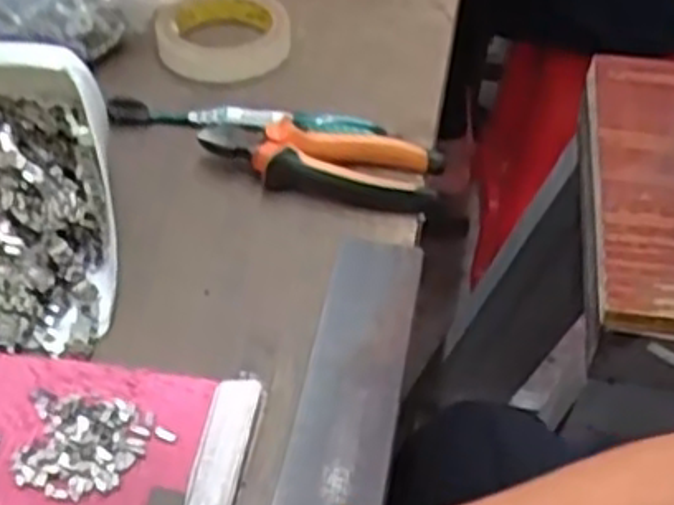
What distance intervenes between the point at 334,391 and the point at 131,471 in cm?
10.8

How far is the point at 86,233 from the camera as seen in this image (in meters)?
0.526

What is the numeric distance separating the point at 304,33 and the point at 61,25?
188 millimetres

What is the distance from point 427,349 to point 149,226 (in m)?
0.956

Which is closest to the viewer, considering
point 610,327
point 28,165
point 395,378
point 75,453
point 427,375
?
point 75,453

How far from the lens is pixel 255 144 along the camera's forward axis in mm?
589

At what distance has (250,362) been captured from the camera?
19.42 inches

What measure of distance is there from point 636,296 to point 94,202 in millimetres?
334

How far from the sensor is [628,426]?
646 mm

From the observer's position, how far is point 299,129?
60.4 centimetres

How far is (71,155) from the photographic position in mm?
571

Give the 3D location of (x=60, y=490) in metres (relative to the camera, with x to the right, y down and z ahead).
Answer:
(-0.123, 0.106, 0.416)

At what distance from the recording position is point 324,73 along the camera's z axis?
2.283 feet

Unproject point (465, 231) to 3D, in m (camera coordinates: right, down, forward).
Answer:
(0.224, -0.036, 1.648)

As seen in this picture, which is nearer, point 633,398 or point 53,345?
point 53,345

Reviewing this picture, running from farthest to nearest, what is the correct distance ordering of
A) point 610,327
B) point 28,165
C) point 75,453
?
point 610,327
point 28,165
point 75,453

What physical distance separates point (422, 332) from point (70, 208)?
982 mm

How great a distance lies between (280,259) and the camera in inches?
21.72

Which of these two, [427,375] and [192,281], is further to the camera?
[427,375]

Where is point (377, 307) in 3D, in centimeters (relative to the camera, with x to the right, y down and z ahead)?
(2.2, 3.0, 51.4)

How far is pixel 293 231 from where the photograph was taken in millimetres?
570

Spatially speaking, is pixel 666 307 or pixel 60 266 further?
pixel 666 307

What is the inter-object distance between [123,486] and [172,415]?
1.69 inches
